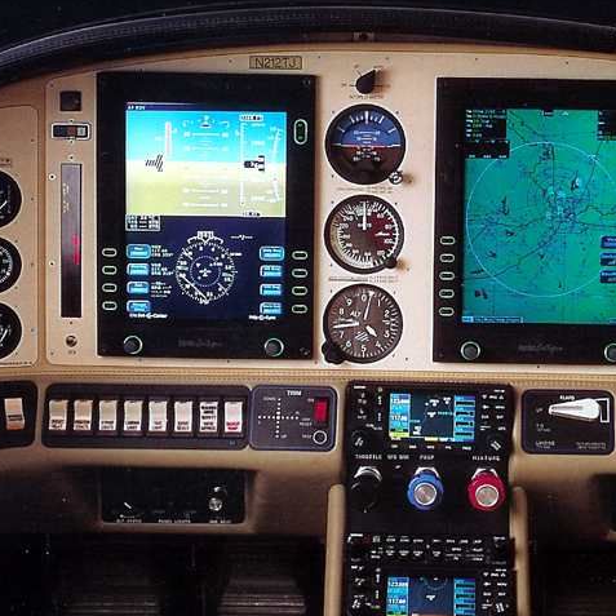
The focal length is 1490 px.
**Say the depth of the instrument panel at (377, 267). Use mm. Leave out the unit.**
1436

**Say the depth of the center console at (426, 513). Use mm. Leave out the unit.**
1433

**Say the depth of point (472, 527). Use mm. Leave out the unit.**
1427

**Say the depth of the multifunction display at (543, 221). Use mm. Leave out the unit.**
1427

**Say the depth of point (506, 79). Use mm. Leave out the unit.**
1419

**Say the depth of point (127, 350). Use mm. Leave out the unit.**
1424

